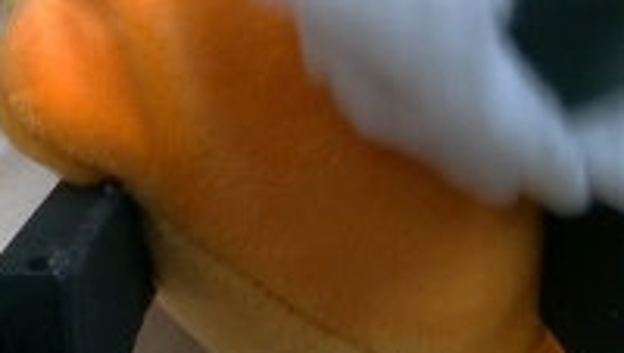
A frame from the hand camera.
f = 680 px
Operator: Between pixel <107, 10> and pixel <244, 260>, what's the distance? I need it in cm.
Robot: approximately 4 cm
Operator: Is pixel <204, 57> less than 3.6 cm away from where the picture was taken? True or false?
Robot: false
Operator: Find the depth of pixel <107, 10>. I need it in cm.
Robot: approximately 8 cm
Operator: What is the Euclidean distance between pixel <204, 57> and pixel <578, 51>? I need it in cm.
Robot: approximately 4 cm
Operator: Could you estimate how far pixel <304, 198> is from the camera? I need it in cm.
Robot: approximately 9 cm
